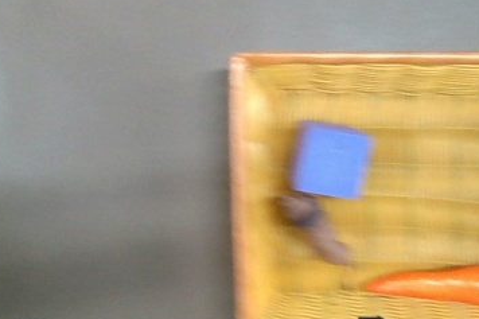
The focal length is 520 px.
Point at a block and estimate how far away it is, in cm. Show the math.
Pixel: (333, 158)
Edges: (296, 154), (366, 168)
Apparent span = √((366 − 296)² + (168 − 154)²) = 71 px
Real span ≈ 6.7 cm
Distance from the camera = focal length × real span ÷ apparent span = 520 × 6.7 ÷ 71 = 49.1 cm
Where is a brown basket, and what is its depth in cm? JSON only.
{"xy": [446, 178], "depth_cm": 54.8}
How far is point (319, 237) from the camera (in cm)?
49.7
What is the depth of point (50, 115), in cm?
56.8
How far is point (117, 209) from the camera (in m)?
0.567
